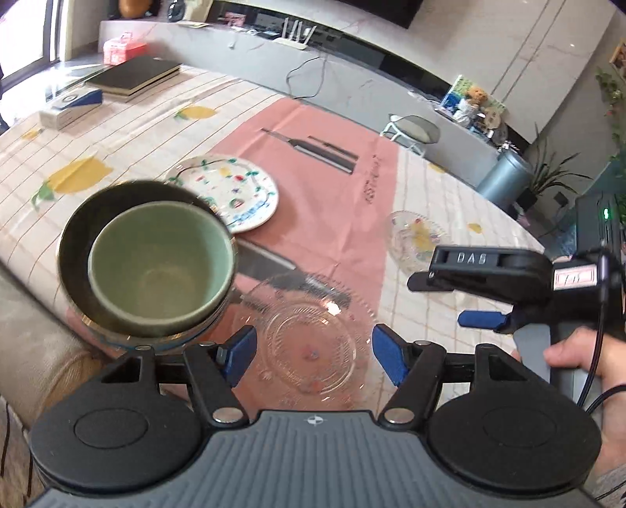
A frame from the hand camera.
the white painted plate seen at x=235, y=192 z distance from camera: 337 millimeters
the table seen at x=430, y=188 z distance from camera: 537 millimeters
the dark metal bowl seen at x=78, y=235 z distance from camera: 147 millimeters
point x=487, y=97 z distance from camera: 1385 millimeters
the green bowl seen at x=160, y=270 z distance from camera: 193 millimeters
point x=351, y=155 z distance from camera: 498 millimeters
